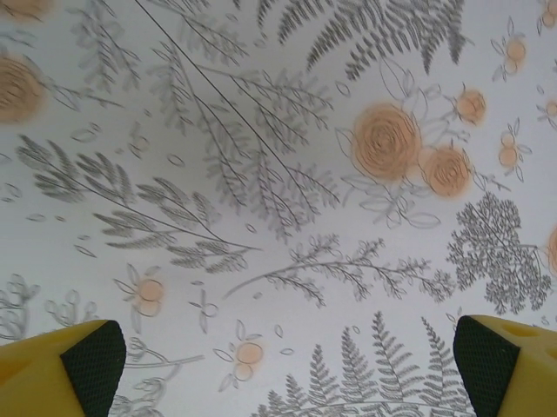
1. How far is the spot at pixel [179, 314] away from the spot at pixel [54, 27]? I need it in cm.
13.7
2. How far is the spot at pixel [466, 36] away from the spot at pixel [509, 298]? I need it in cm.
15.6
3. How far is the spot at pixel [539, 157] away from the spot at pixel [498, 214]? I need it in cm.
4.4
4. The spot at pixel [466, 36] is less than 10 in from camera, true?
Yes.
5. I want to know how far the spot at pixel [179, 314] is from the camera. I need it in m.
0.161
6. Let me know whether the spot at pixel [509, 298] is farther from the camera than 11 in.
No.
